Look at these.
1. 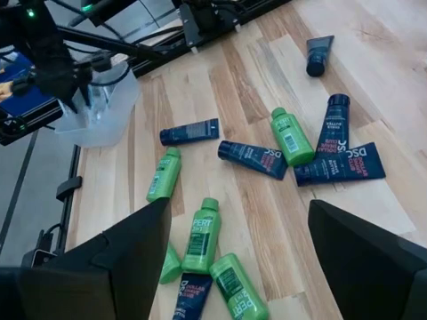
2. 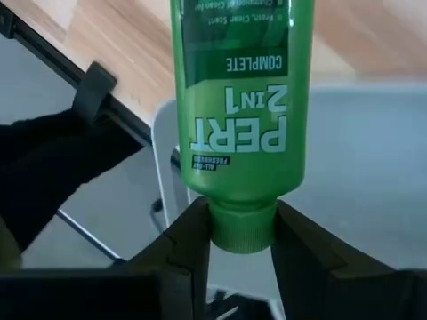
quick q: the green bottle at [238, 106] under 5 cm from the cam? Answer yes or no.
No

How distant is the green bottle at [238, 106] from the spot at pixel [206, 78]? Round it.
1 cm

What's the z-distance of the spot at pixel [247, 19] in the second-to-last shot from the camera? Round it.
64 cm

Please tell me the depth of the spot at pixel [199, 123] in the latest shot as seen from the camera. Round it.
8 cm

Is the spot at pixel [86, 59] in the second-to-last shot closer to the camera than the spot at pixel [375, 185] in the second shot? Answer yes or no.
No

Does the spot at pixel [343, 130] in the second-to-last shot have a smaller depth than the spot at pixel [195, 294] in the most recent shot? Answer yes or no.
No

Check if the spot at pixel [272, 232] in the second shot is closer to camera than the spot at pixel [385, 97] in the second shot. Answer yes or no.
Yes

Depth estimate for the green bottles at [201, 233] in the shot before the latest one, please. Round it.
38 cm

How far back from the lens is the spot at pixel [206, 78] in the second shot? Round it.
7 cm

